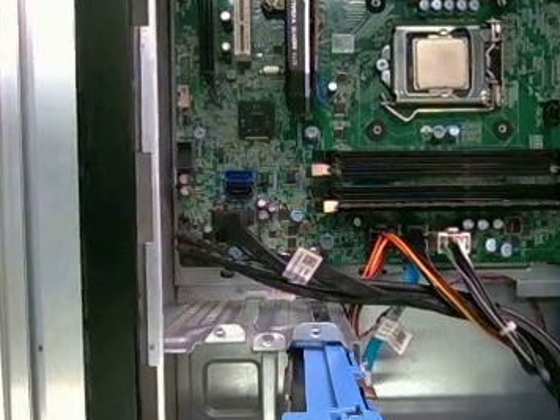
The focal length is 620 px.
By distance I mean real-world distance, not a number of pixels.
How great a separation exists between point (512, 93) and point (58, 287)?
11.90 inches

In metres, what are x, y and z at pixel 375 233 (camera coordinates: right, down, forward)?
(0.056, 0.014, 0.366)

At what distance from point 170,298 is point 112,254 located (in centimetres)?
15.3

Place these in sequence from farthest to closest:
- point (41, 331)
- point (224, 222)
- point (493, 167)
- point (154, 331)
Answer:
point (41, 331) > point (493, 167) > point (224, 222) > point (154, 331)

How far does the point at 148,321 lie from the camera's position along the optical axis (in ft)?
0.73

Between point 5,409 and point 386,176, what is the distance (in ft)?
0.92

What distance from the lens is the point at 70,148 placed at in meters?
0.40

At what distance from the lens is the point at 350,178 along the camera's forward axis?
1.185ft

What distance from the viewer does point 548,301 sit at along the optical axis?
379mm

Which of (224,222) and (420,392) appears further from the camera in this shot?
(420,392)

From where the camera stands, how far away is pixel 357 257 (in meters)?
0.37

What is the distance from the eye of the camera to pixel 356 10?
0.37m

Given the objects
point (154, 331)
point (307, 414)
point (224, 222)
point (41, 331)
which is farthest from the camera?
point (41, 331)

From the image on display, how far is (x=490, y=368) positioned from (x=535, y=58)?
0.630 feet

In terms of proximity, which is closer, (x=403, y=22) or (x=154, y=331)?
(x=154, y=331)

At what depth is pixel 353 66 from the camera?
0.37m

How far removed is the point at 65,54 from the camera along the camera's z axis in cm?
39.6

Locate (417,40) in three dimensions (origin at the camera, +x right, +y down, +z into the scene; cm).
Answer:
(8.1, -9.9, 36.9)

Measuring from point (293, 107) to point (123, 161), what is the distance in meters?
0.13

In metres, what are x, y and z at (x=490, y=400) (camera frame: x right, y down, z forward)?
(0.134, 0.121, 0.385)

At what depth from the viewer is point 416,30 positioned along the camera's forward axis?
370 mm

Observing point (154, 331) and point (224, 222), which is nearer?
point (154, 331)

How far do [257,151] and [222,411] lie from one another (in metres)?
0.16
